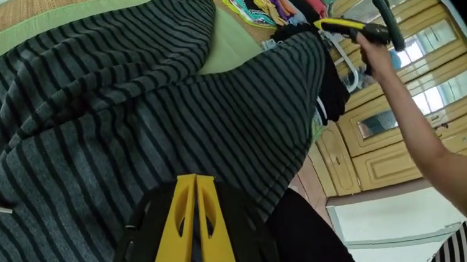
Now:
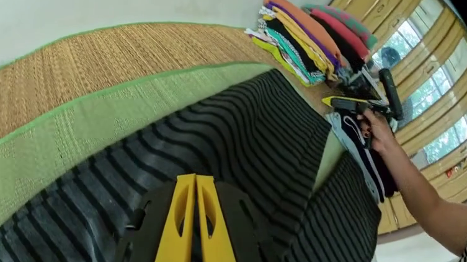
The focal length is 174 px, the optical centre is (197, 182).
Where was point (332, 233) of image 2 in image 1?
[242, 103]
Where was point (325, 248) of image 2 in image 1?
[230, 109]
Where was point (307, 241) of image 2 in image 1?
[204, 95]
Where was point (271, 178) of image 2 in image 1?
[171, 46]
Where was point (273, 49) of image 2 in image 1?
out of view
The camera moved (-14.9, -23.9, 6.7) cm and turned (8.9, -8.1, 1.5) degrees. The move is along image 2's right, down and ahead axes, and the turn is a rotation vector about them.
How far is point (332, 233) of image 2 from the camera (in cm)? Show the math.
In image 1: (242, 103)
Lens distortion: too large to triangulate
Estimated depth ≈ 30.7 cm
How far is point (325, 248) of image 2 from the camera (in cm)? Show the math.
In image 1: (230, 109)
Lens distortion: too large to triangulate
Estimated depth ≈ 28.8 cm
